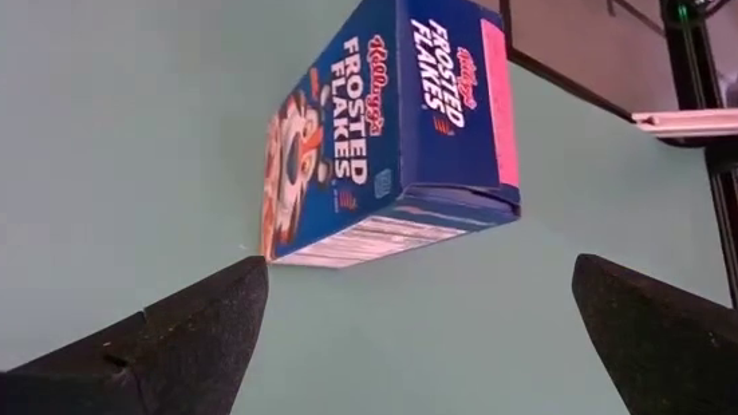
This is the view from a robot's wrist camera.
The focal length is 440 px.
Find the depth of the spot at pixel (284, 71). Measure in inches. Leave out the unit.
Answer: 9.2
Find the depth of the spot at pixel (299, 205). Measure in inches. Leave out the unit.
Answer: 6.6
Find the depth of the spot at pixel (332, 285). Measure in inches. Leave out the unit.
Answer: 8.6
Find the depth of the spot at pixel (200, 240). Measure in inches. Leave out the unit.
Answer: 7.7
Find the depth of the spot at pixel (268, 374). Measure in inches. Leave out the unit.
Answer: 7.8
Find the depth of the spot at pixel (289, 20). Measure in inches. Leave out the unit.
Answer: 9.5
